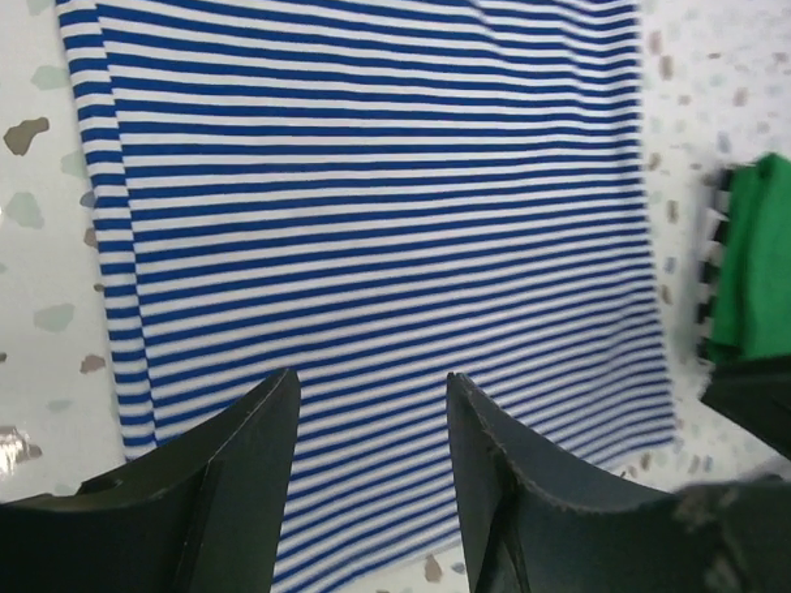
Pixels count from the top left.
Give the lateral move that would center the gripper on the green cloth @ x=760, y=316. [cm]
For the green cloth @ x=760, y=316: 29.9 cm to the right.

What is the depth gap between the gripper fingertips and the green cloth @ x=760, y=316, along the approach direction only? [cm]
17.5 cm from the fingertips.

